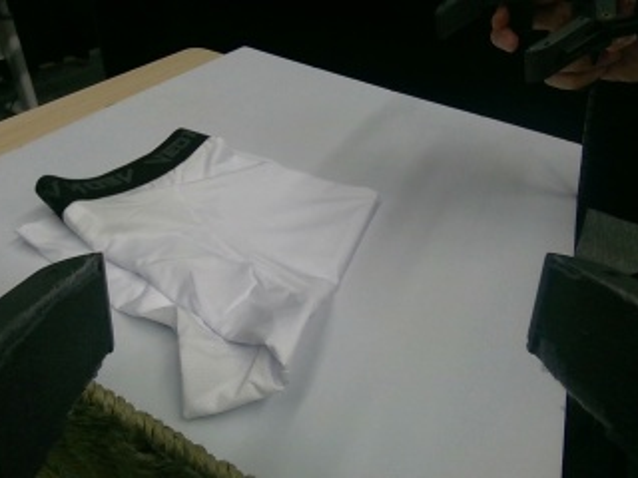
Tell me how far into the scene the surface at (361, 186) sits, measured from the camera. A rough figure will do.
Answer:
Approx. 0.43 metres
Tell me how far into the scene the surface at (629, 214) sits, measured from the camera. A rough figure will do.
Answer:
Approx. 1.42 metres
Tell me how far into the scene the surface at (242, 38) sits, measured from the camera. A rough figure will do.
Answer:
Approx. 1.25 metres
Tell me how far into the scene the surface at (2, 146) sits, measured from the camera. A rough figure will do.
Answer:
Approx. 0.43 metres
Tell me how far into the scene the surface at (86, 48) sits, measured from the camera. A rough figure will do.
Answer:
Approx. 2.19 metres
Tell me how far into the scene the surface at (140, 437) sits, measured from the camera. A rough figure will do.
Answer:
Approx. 0.12 metres
